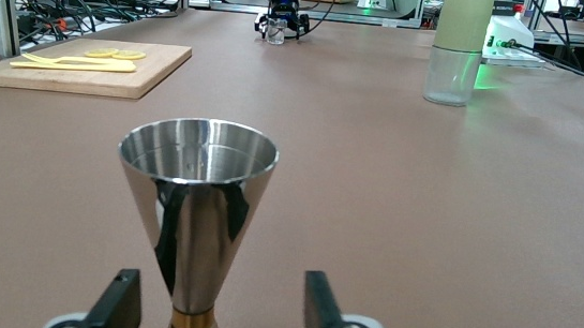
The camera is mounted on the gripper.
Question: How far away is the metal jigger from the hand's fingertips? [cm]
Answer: Something like 7.5 centimeters.

